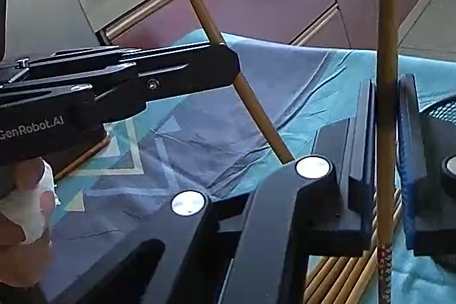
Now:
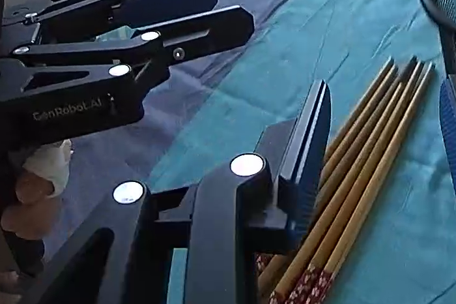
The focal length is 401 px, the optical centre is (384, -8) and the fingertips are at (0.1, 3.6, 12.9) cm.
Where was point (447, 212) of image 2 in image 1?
out of view
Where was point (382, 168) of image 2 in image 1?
[363, 279]
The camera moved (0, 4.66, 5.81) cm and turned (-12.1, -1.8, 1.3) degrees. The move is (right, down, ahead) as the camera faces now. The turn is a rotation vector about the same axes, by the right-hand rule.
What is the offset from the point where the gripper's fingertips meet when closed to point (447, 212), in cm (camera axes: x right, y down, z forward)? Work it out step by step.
In image 1: out of view, so can't triangulate
Depth ≈ 17.8 cm
Right of the camera ≈ 3.2 cm
Down from the camera ≈ 11.0 cm
From the fingertips = (right, down, depth) - fingertips = (3.2, 11.0, 17.8) - (0.1, 3.6, 12.9) = (3.1, 7.4, 4.9) cm
Is that point where the fingertips would close? no
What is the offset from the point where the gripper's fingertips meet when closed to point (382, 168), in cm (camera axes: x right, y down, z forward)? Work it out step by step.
In image 1: (363, 279)
Lens distortion: too large to triangulate
Depth ≈ 20.4 cm
Right of the camera ≈ -0.1 cm
Down from the camera ≈ 9.6 cm
From the fingertips = (right, down, depth) - fingertips = (-0.1, 9.6, 20.4) - (0.1, 3.6, 12.9) = (-0.2, 6.0, 7.5) cm
Is that point where the fingertips would close? no
